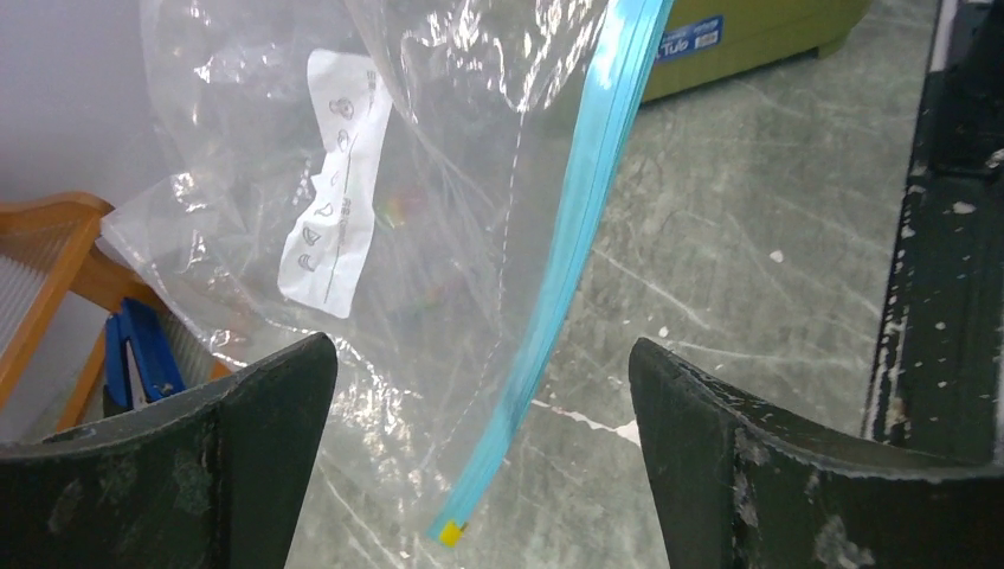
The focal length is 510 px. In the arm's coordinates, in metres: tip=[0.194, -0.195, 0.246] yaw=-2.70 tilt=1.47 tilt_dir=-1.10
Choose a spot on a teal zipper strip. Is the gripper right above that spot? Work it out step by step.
Teal zipper strip: pixel (622, 103)
Spot straight below the gripper: (594, 500)
Error right in the image ≈ 0.050 m
Error up in the image ≈ 0.045 m
Image right, in the arm's axes = (cos(yaw), sin(yaw)) = (cos(-2.70), sin(-2.70)) = (-0.904, -0.427)
Image up, in the arm's axes = (-sin(yaw), cos(yaw)) = (0.427, -0.904)
Move = error right × image right + error up × image up = 0.050 × (-0.904, -0.427) + 0.045 × (0.427, -0.904) = (-0.026, -0.062) m
New position = tip + move = (0.194, -0.195) + (-0.026, -0.062) = (0.168, -0.257) m
Distance to move = √((-0.026)² + (-0.062)²) = 0.067 m
Lined up (within 0.02 m)? 0.067 ≥ 0.02, so no
